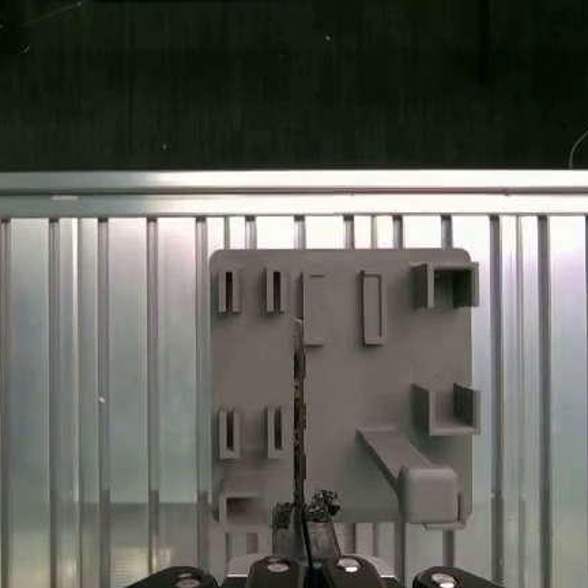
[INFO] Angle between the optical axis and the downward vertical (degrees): 4
